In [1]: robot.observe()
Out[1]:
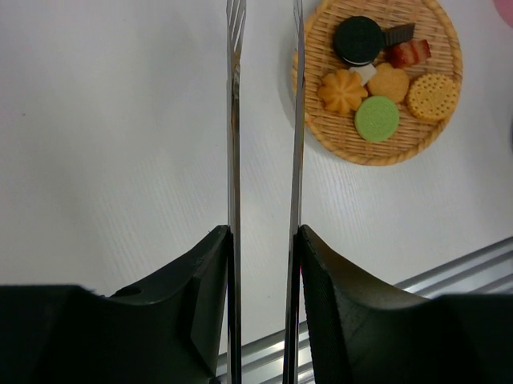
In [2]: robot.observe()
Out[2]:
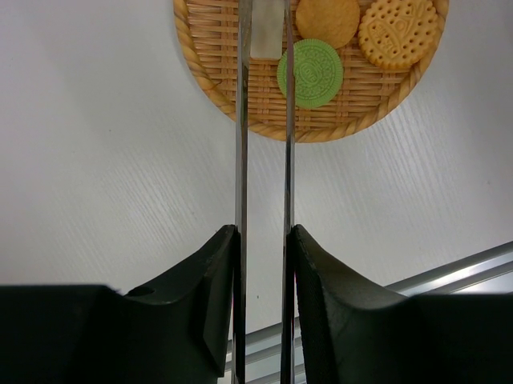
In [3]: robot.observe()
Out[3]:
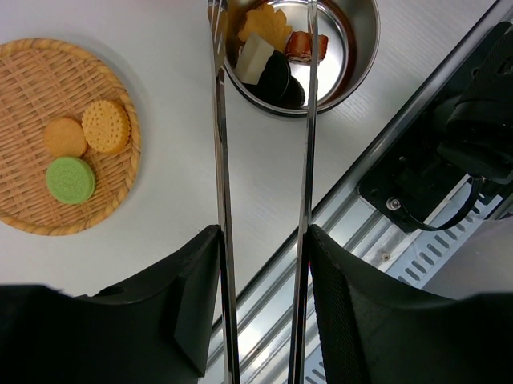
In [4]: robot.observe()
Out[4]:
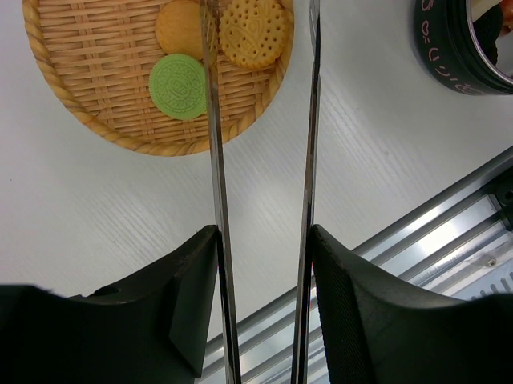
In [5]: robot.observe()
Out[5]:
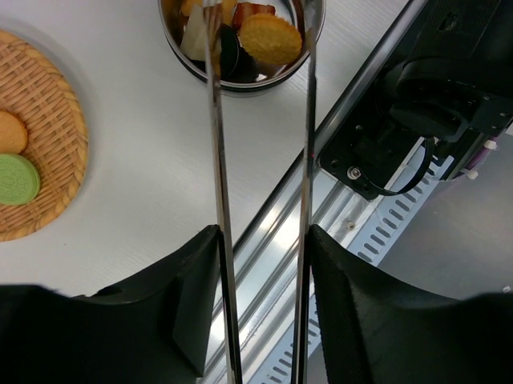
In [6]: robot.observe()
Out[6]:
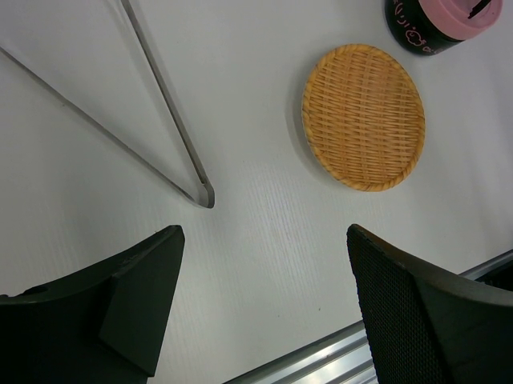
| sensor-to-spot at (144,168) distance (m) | 0.300 |
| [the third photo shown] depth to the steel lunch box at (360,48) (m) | 0.261 |
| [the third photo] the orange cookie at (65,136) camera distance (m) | 0.286 |
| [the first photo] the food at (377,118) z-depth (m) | 0.308 |
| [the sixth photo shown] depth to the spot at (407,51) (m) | 0.427 |
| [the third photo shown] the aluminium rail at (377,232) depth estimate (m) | 0.304 |
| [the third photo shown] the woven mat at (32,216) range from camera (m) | 0.295 |
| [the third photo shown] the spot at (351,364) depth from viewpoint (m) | 0.074 |
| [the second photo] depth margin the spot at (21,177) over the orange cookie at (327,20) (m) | 0.053 |
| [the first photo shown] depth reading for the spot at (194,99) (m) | 0.301 |
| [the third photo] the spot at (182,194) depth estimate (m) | 0.306 |
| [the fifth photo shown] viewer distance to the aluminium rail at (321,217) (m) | 0.310 |
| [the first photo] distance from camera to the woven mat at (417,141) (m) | 0.323 |
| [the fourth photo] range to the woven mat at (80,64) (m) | 0.217 |
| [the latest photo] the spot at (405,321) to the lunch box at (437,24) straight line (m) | 0.403 |
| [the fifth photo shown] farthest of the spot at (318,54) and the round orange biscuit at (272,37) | spot at (318,54) |
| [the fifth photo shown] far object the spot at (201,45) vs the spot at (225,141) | spot at (225,141) |
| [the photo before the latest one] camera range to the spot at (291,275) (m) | 0.317 |
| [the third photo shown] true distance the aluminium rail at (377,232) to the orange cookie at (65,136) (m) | 0.307 |
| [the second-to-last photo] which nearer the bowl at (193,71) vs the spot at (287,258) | bowl at (193,71) |
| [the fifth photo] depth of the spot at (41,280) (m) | 0.296 |
